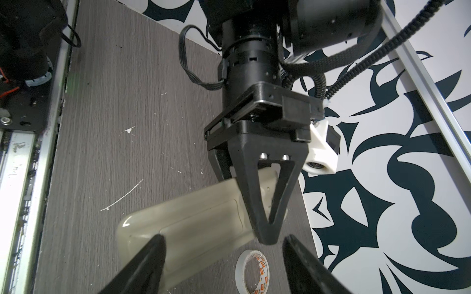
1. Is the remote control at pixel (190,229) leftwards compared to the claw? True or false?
true
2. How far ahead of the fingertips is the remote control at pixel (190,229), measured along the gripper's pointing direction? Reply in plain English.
Counting only the direction the gripper points, the remote control at pixel (190,229) is ahead of the jaw tips by 12 millimetres.
